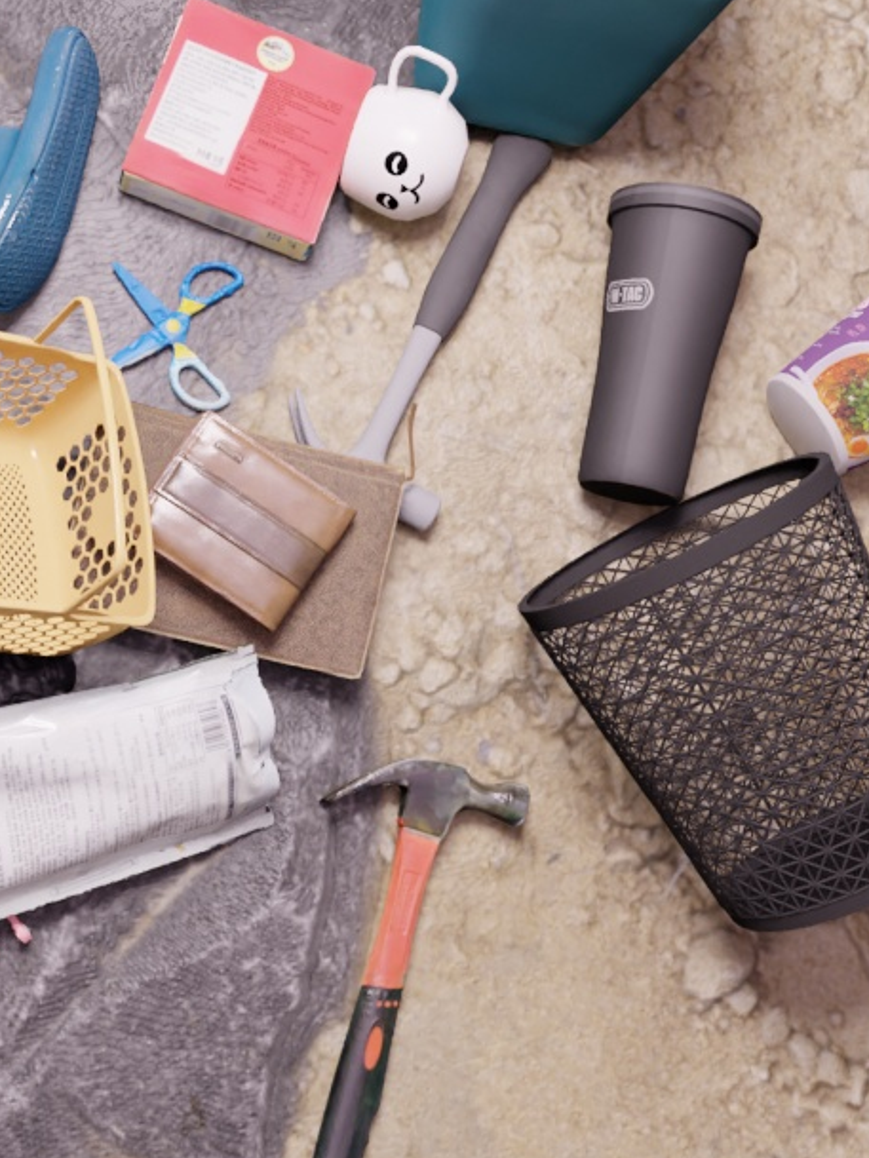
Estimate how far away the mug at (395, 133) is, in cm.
119.9
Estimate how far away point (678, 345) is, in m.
1.16
